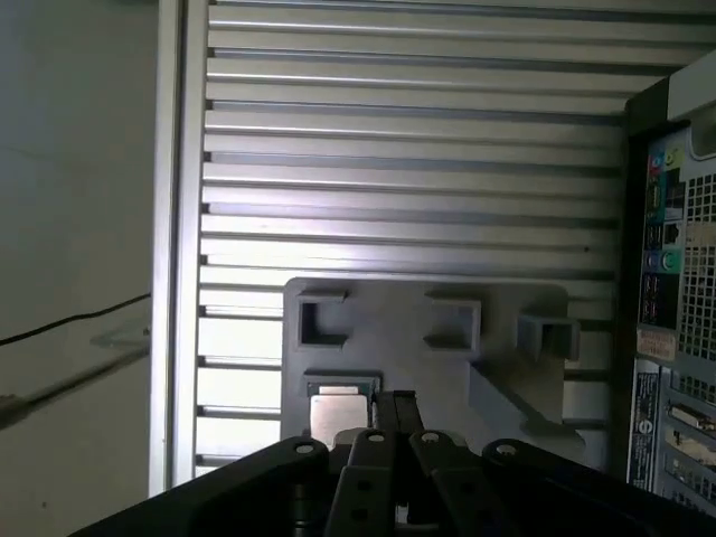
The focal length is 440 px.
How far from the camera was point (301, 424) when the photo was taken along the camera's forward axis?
33.8cm

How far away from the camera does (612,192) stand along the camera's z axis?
1.111 ft

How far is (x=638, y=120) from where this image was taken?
1.010ft

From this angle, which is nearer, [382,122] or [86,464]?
[382,122]

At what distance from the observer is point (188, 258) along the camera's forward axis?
342 millimetres

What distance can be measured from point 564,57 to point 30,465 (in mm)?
1538

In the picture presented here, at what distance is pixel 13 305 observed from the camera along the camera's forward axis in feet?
3.907

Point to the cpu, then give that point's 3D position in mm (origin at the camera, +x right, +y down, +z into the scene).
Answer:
[338, 413], at (-15, 102, 324)

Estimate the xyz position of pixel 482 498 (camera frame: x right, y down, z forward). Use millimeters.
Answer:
(23, 42, 83)

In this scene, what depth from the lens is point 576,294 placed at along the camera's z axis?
343mm

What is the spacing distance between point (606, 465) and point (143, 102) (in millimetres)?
1283

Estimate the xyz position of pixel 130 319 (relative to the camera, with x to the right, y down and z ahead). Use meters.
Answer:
(-0.619, 0.123, 1.190)

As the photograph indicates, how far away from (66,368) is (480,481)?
139.5 cm

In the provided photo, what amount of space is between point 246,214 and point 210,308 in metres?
0.079

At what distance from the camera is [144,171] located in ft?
3.875

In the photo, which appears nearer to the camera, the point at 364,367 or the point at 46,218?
the point at 364,367

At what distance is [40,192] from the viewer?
1.185 metres

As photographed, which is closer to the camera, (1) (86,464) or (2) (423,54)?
(2) (423,54)
